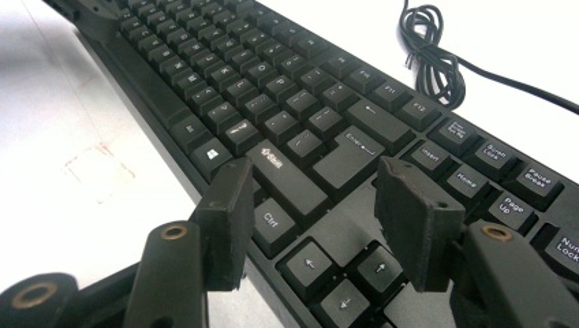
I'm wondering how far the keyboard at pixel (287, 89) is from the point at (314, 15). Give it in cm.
12.6 centimetres
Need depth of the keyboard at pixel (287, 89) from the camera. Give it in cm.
17.0 centimetres
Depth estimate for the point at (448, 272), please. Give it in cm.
7.2 centimetres
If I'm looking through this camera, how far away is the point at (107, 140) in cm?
18.5 centimetres
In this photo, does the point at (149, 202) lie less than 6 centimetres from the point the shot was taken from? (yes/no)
no
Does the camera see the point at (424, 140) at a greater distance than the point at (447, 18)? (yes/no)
no
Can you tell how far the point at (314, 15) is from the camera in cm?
25.8 centimetres
